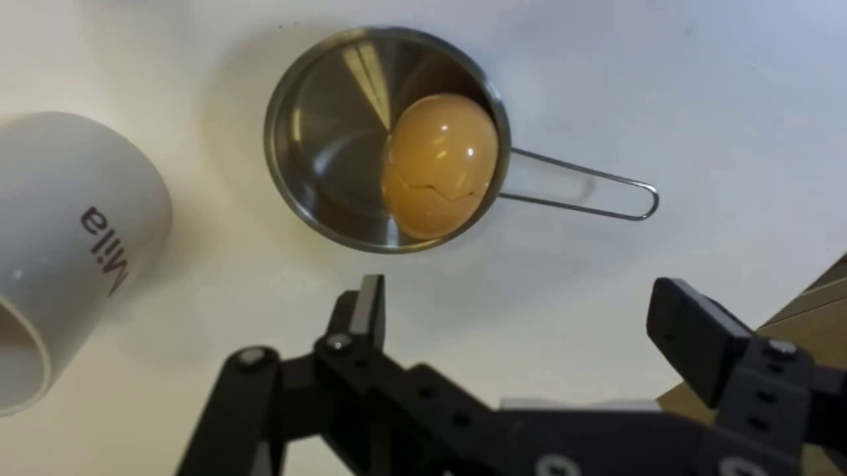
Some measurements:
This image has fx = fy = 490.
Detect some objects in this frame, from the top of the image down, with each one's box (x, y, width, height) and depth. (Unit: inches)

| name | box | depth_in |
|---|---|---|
| metal measuring cup | [264, 27, 395, 227] | 8.1 |
| cracked brown egg | [381, 94, 117, 145] | 7.1 |
| white mug | [0, 112, 172, 303] | 7.2 |

